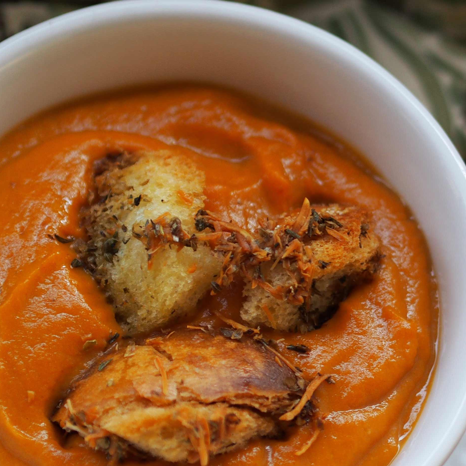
> Distance between the creamy pureed soup @ (67,324) and the golden brown crouton @ (181,397) please
Report lengths in millimetres. A rough figure will do. Return JSON.
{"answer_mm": 25}
> Give me the range from the camera to the creamy pureed soup @ (67,324). Report lengths in millimetres. A rough figure will do. Return JSON.
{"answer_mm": 190}
> Need the golden brown crouton @ (181,397)'s length. Report lengths in millimetres. A rough figure will do. Return JSON.
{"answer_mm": 41}
